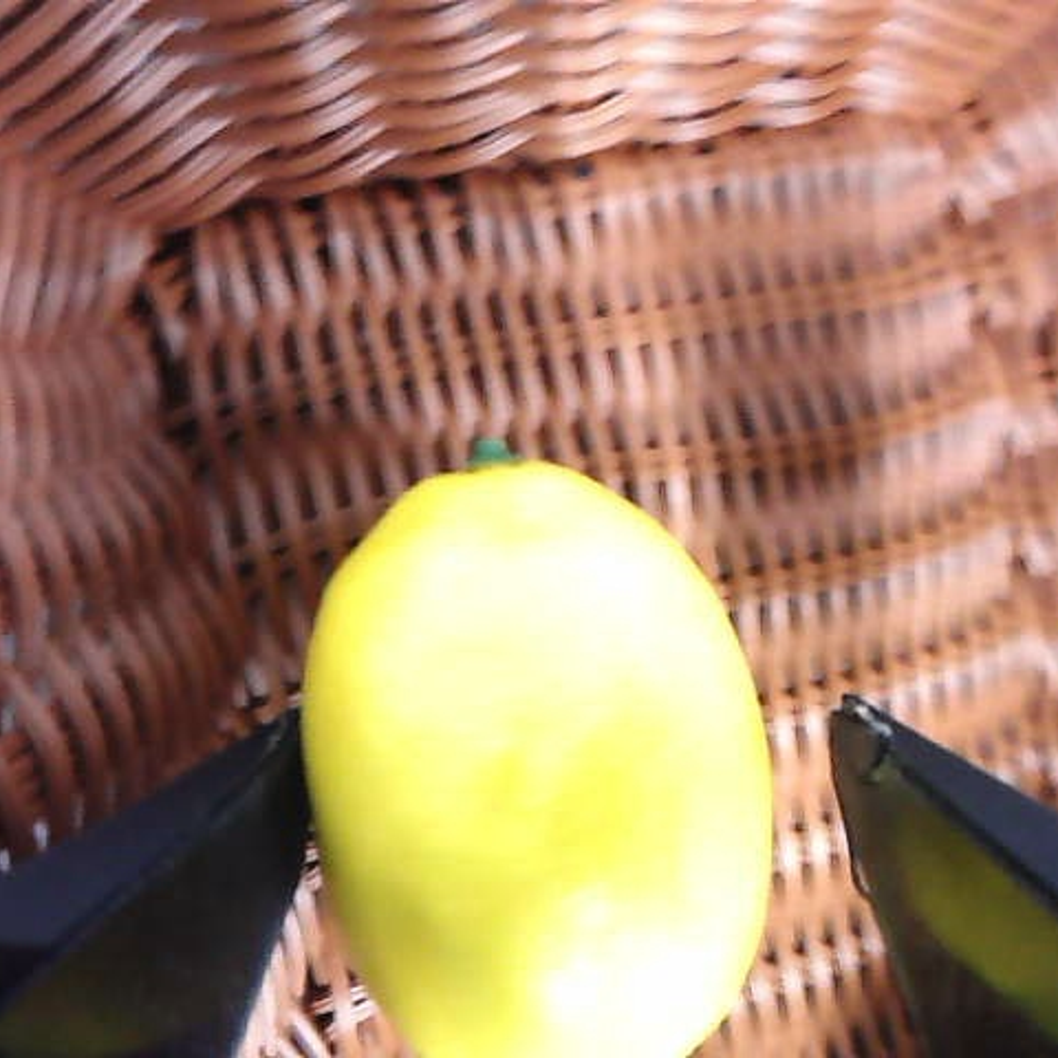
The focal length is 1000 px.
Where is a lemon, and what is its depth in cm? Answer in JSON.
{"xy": [541, 761], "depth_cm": 10.6}
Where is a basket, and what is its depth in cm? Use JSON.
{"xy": [587, 265], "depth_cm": 16.3}
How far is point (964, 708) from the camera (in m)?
0.184
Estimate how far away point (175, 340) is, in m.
0.148
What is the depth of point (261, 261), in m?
0.151
